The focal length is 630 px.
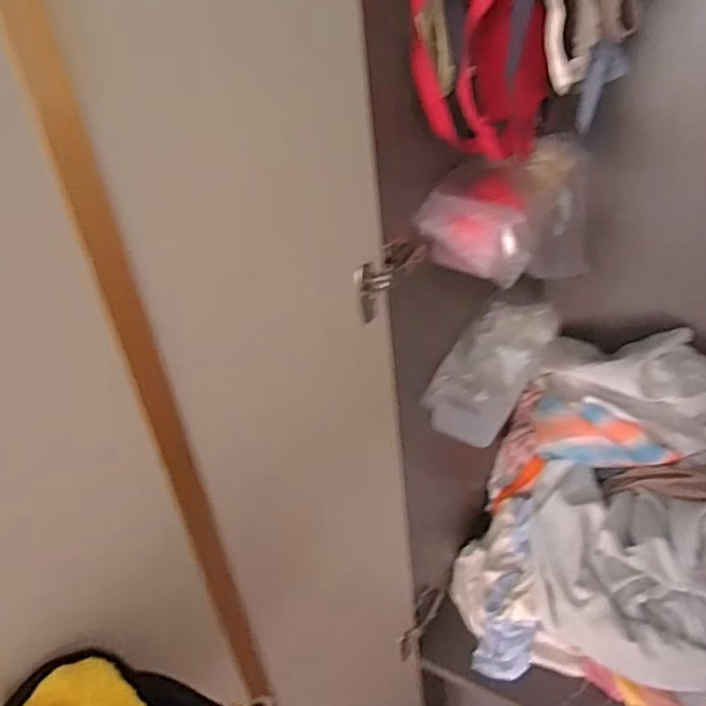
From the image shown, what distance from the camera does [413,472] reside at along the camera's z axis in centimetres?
90.4

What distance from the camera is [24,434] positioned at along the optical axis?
0.41 metres

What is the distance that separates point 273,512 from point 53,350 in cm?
29.3

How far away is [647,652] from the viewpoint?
0.85 meters

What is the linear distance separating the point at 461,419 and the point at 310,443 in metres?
0.24

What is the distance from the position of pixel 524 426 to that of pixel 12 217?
0.93 metres

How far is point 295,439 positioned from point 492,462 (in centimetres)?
61.1

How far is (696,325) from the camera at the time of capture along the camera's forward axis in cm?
111.1

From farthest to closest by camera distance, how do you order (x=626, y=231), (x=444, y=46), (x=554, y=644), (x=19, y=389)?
(x=626, y=231), (x=554, y=644), (x=444, y=46), (x=19, y=389)

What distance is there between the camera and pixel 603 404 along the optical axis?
0.99 m

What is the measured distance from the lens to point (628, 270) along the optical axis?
1129mm

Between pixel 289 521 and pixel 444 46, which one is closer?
pixel 444 46

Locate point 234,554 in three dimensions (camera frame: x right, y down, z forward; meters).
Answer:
(-0.108, 0.188, 0.628)

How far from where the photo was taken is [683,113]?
38.18 inches

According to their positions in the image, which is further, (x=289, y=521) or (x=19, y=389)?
(x=289, y=521)

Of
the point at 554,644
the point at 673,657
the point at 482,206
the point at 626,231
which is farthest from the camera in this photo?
the point at 626,231

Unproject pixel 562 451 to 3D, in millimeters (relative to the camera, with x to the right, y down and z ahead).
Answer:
(349, 160, 1030)

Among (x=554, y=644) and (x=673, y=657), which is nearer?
(x=673, y=657)

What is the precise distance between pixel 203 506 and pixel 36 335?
0.562ft

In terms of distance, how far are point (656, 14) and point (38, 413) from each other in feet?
3.27

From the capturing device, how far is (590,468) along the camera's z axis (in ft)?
3.36

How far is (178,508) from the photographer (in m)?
0.48

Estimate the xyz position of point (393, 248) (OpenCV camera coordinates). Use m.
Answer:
(0.044, -0.108, 0.641)
